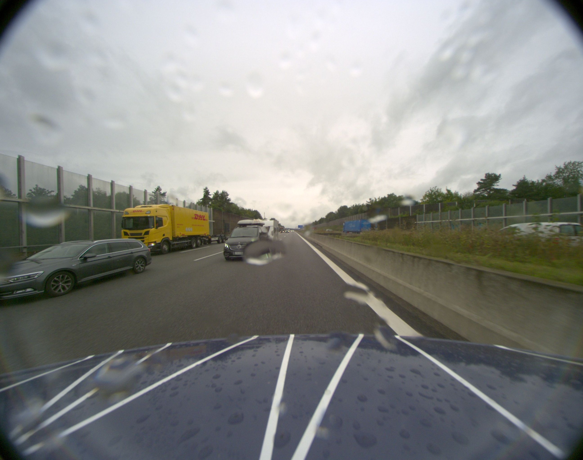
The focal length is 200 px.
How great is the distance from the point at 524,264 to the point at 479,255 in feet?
3.33

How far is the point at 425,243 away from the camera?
678 cm

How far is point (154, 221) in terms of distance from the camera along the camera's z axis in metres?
16.9

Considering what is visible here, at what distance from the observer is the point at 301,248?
55.0 feet

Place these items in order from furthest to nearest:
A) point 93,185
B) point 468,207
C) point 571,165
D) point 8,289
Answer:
1. point 571,165
2. point 468,207
3. point 93,185
4. point 8,289

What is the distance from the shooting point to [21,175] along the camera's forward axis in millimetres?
11946

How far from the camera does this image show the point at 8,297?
194 inches

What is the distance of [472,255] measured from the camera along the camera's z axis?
16.1 feet

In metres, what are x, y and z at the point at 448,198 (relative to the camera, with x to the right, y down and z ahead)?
(47.12, -10.10, 61.90)

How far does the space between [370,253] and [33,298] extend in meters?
8.93

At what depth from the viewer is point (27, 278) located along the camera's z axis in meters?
5.06

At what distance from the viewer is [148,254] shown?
8.85m

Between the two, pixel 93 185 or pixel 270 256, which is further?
pixel 93 185

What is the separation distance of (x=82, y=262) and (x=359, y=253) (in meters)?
8.83

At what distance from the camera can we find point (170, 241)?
16.7m

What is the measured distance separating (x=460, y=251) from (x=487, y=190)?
76247mm

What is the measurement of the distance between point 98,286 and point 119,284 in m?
0.62

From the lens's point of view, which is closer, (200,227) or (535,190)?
(200,227)

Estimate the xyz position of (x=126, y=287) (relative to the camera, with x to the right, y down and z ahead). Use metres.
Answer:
(-5.39, 1.79, 6.62)

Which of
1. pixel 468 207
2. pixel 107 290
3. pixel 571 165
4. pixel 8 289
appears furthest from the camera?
pixel 571 165

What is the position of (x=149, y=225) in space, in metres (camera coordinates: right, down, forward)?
(-11.82, -0.58, 16.87)

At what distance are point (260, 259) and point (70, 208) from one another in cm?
1420

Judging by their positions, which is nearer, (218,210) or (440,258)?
(440,258)
